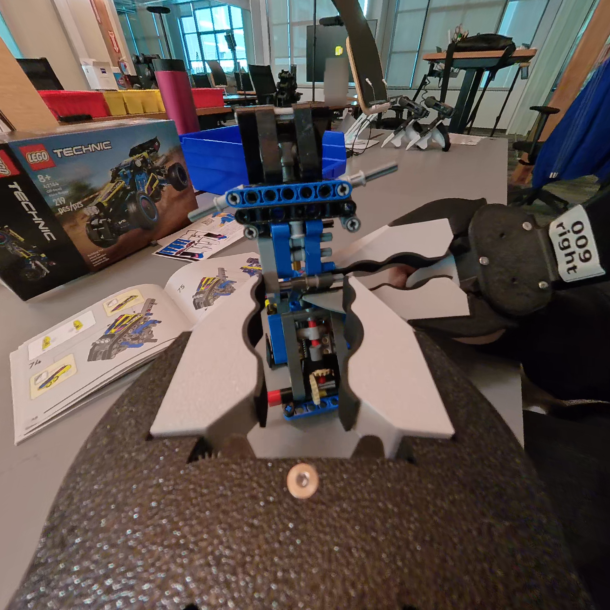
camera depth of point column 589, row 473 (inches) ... 6
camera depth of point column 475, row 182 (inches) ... 27
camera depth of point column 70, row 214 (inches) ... 11
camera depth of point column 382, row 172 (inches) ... 5
